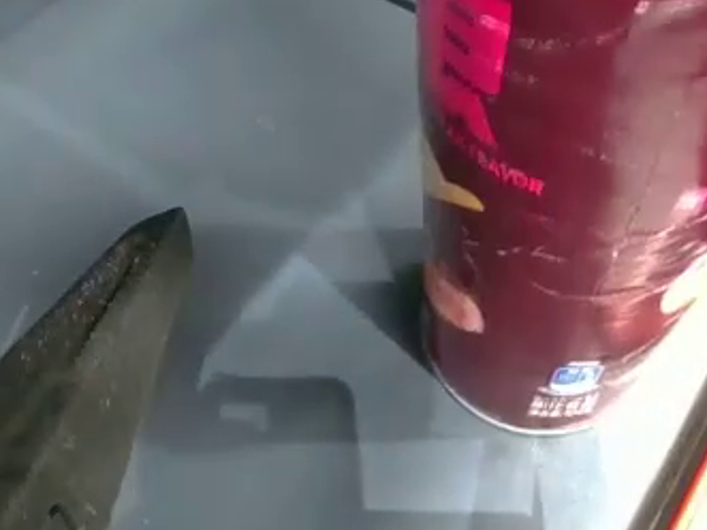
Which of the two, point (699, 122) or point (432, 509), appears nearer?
point (699, 122)

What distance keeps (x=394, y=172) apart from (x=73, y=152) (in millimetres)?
119

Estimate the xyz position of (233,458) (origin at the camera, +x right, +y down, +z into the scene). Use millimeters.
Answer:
(-34, 55, 201)

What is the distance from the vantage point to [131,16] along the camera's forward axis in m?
0.302

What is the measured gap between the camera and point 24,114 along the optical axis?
0.274 meters

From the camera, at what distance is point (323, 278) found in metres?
0.231

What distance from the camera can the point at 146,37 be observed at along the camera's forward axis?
0.971 feet

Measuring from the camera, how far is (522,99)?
4.12 inches

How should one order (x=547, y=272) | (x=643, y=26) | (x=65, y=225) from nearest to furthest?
(x=643, y=26) → (x=547, y=272) → (x=65, y=225)

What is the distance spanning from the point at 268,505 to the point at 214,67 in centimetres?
17.6

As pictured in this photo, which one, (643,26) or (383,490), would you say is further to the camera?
(383,490)

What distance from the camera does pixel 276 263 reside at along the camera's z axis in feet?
0.764

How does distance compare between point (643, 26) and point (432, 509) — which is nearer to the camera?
point (643, 26)

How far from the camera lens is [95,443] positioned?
93mm

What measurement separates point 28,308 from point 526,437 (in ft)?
0.525

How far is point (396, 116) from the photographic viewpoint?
0.269 m

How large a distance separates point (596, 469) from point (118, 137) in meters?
0.205

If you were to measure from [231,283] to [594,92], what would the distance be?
15.4cm

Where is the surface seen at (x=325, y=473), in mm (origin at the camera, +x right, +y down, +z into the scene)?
(-8, 60, 199)

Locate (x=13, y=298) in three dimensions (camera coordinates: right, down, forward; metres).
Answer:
(-0.108, 0.011, 0.230)

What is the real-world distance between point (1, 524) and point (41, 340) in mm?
29

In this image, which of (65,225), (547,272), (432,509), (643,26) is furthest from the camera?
(65,225)

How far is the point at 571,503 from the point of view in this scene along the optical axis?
192mm
